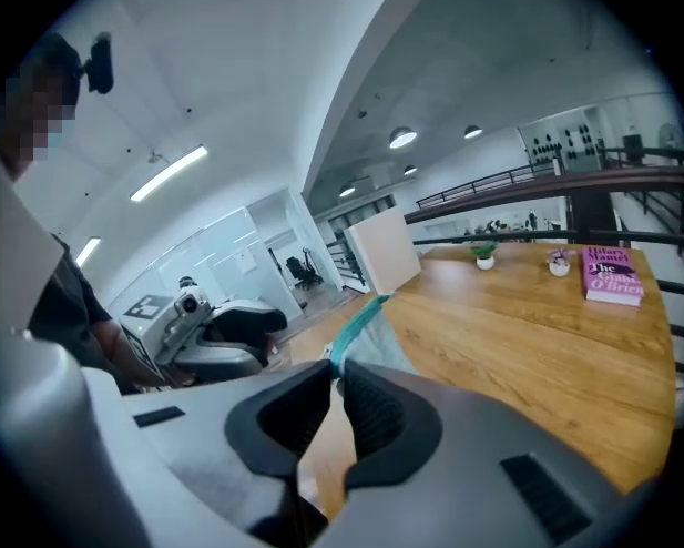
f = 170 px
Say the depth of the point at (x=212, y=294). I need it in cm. Roughly 256.8 centimetres
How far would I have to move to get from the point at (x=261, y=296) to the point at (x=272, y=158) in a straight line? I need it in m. Roughly 2.608 metres
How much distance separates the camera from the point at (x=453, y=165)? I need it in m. Roughly 4.653 metres
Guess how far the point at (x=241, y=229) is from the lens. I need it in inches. Roughly 105.8 inches
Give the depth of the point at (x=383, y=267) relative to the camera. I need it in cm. Roughly 67.4 centimetres
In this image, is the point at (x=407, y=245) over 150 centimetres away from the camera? No
